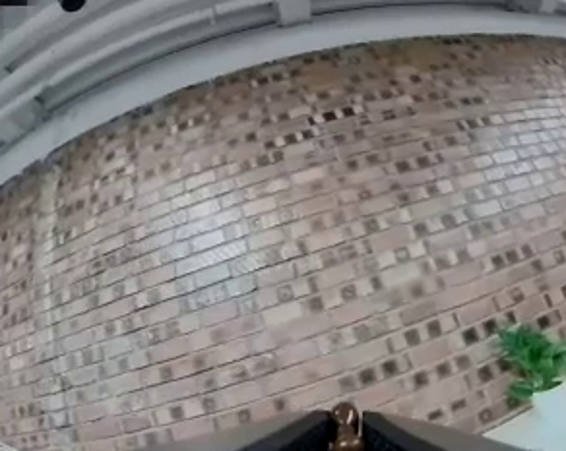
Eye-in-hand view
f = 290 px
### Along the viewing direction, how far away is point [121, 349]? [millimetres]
Roughly 866 millimetres.

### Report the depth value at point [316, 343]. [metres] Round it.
Roughly 0.77 metres.

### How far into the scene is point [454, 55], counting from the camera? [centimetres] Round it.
Roughly 117 centimetres.

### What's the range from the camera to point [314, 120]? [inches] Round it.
Roughly 43 inches.

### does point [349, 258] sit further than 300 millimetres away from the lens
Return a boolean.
True

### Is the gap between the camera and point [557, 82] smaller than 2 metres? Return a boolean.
True

